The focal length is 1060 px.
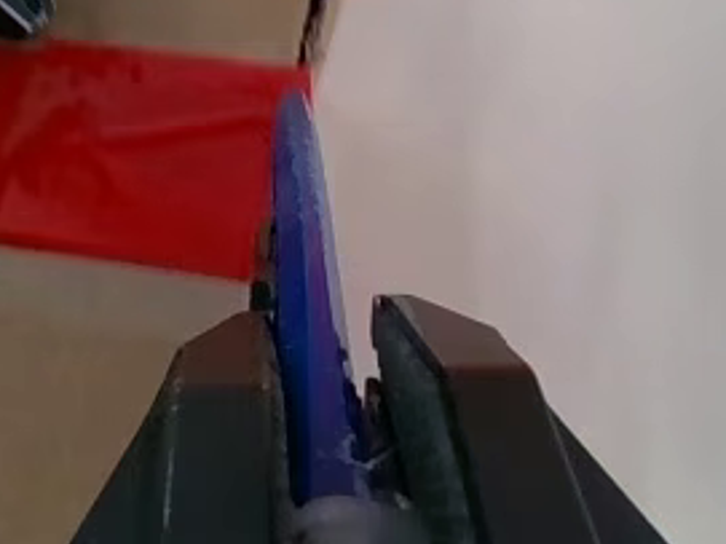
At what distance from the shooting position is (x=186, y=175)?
17.3cm

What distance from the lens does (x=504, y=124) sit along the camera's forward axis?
0.260 m

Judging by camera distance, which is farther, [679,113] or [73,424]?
[679,113]

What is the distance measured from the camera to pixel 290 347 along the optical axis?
0.090 m

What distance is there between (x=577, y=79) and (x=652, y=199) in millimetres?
38

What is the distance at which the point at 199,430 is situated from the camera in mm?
73

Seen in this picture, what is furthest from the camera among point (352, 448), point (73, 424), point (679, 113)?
point (679, 113)

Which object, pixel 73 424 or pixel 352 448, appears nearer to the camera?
pixel 352 448

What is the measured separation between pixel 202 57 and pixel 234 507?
13.5cm

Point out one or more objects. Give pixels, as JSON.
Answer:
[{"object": "blue cutter", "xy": [298, 229]}]

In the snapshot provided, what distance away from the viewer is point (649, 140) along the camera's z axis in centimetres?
26.3

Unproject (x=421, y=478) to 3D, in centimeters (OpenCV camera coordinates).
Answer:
(0.4, 1.4, 7.3)

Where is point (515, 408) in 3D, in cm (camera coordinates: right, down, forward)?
(1.1, 1.0, 7.7)

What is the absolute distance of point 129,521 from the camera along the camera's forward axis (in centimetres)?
6.6

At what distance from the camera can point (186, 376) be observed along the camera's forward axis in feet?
0.264

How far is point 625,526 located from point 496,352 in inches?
0.77

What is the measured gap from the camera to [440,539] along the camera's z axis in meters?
0.068

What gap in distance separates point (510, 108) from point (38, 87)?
12.4 cm
